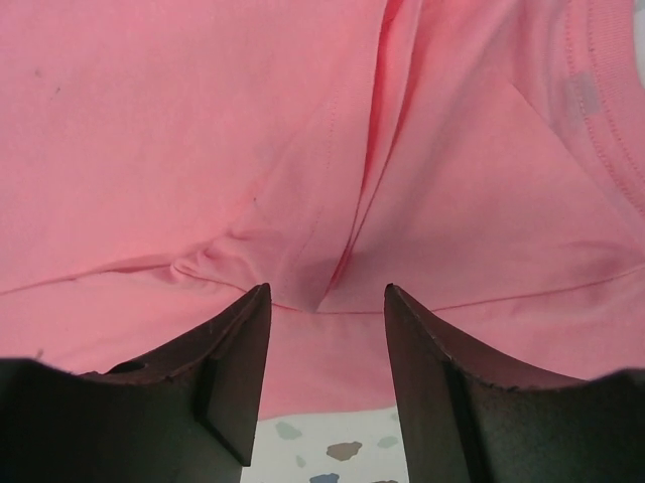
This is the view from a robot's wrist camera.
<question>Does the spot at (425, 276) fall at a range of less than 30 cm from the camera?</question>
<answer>yep</answer>
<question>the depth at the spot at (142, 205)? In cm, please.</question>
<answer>19.8 cm</answer>
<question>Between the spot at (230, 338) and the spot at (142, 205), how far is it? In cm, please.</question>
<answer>13.3 cm</answer>
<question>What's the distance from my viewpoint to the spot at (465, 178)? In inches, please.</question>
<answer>6.7 in</answer>
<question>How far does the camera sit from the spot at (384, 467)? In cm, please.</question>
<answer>21.7 cm</answer>
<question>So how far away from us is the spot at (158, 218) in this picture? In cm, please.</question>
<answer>19.9 cm</answer>
